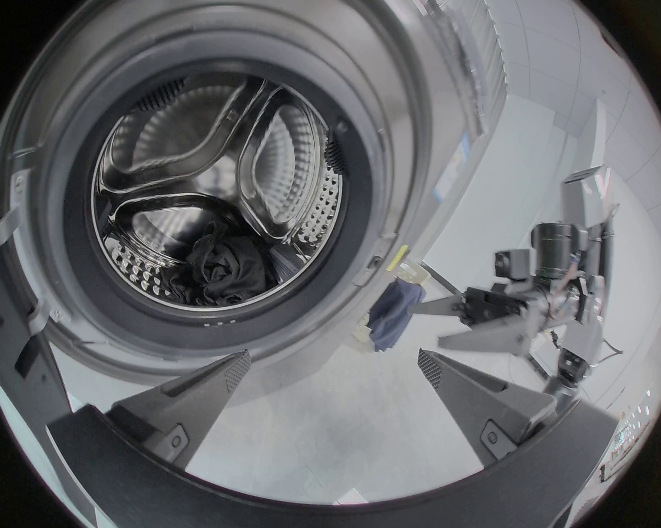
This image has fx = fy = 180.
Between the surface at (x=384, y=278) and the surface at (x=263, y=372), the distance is 29.2cm.
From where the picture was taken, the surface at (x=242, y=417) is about 34.1cm away.
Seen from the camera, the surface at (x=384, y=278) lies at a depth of 32.2cm.
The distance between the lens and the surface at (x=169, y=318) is 17.9cm.
